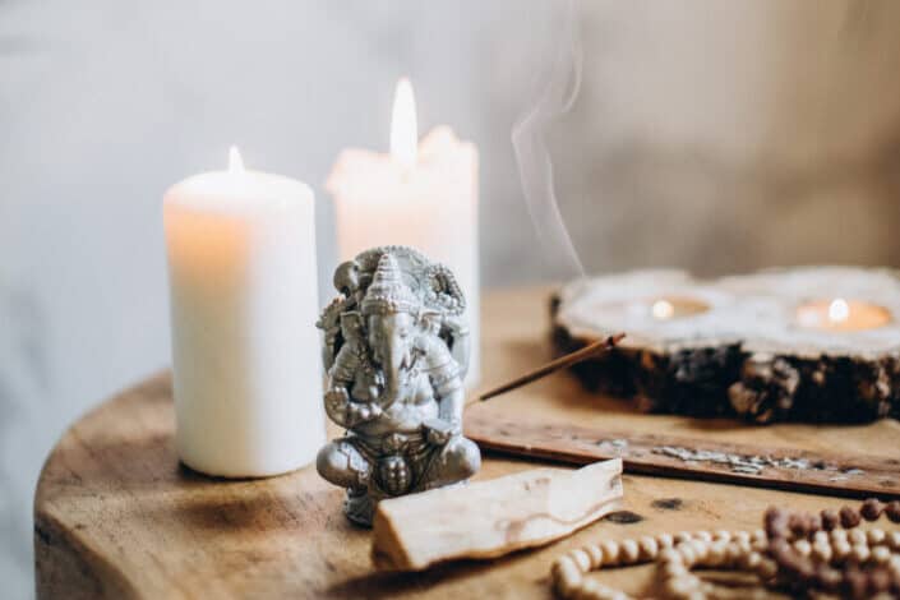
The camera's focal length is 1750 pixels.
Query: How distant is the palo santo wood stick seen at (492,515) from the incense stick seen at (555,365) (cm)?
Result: Going straight from the incense stick seen at (555,365) to the palo santo wood stick seen at (492,515) covers 11.2cm.
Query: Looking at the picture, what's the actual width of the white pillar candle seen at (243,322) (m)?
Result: A gripper closing on the white pillar candle seen at (243,322) needs an opening of about 0.056m.
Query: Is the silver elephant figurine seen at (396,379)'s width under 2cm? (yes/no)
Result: No.
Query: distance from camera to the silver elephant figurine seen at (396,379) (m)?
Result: Measured from the camera, the silver elephant figurine seen at (396,379) is 0.613m away.
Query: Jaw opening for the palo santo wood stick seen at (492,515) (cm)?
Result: For the palo santo wood stick seen at (492,515), the width is 2.5cm.
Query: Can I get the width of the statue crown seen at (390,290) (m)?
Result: Width-wise, the statue crown seen at (390,290) comes in at 0.021m.
